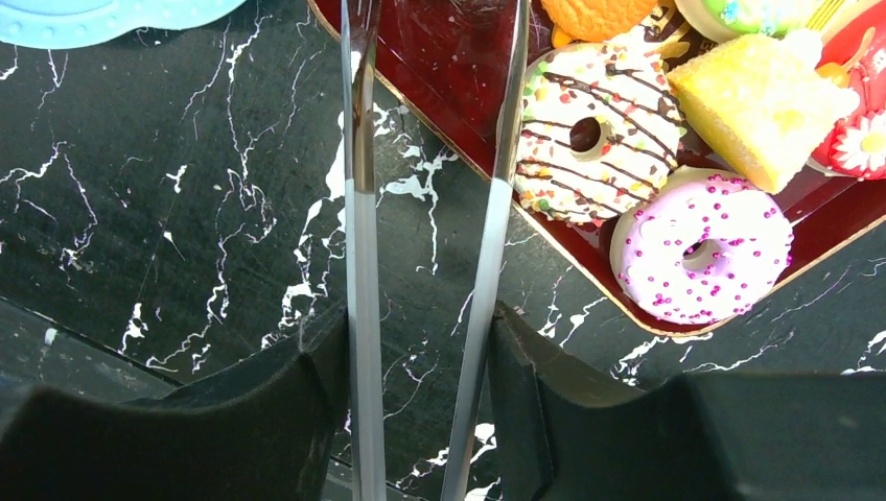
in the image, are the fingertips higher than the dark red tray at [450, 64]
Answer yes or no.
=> No.
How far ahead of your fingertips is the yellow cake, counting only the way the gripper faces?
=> To be level with the yellow cake, the gripper must still advance 1.7 in.
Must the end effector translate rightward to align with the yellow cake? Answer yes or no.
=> yes
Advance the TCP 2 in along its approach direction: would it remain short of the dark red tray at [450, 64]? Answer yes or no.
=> yes
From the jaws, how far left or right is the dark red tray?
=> Laterally, the dark red tray lies away from the gripper tips by 0.5 in to the right.
